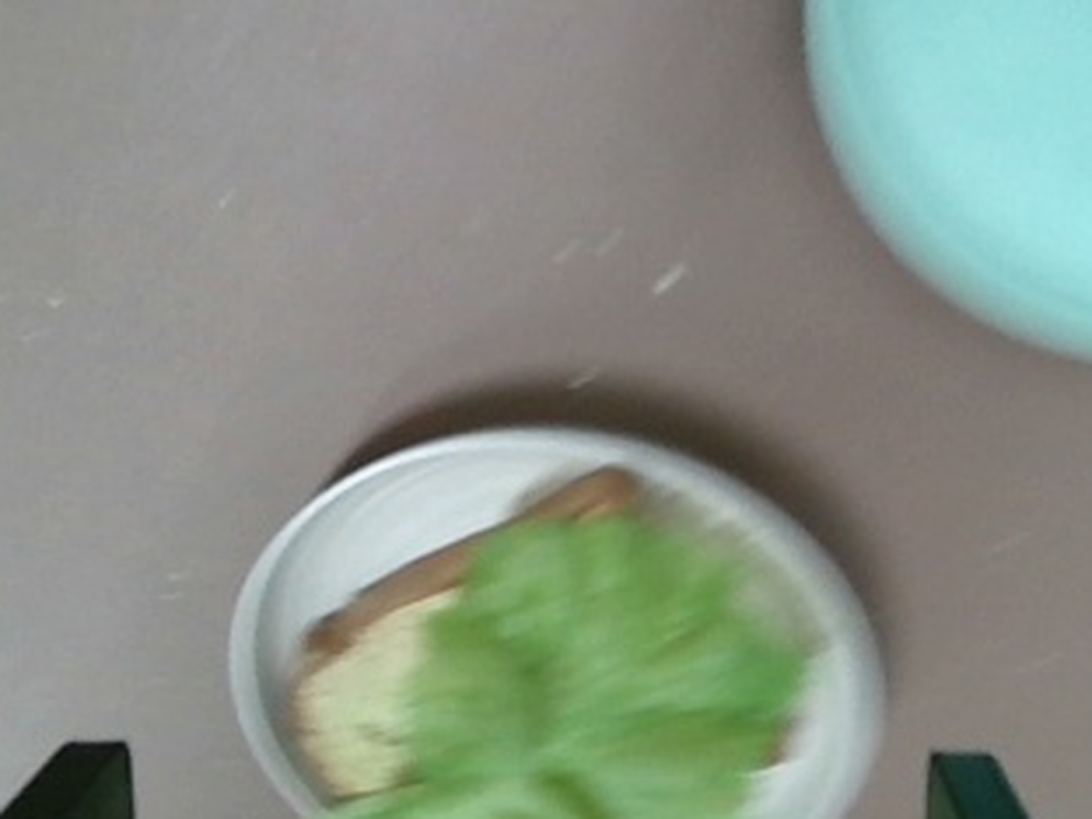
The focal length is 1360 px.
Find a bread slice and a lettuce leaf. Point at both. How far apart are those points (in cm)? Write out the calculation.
Bread slice: pixel (362, 649), depth: about 42.6 cm
Lettuce leaf: pixel (603, 698), depth: about 42.5 cm
Gap in the image plane: about 7.8 cm
Depth gap = 42.6 - 42.5 = 0.1 cm
Total distance = sqrt(gap in the image plane^2 + depth gap^2) = sqrt(7.8^2 + 0.1^2) = 7.8 cm
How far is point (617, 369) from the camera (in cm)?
39.9
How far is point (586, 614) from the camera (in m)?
0.413
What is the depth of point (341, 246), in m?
0.392
